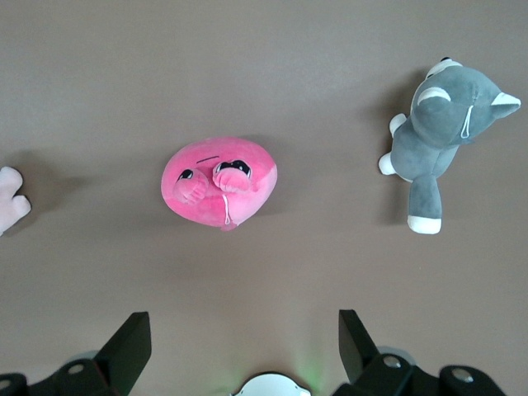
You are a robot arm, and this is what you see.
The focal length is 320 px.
<question>Sideways move to line up with the pink toy near (219, 181), please. In millimeters, please. Return JSON. Count right as positive.</question>
<answer>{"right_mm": -48}</answer>
<question>How close are the fingertips to the dog plush near (441, 136), distance-wise in millimeters? Return JSON.</question>
<answer>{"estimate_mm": 434}</answer>
<question>what depth is the pink toy near (219, 181) at
In millimeters, please. Return JSON.</question>
<answer>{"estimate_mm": 422}</answer>
<question>wrist camera vertical offset from the gripper axis to the pink toy near (219, 181)
In millimeters, please. Return JSON. Count down as positive.</question>
<answer>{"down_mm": -52}</answer>
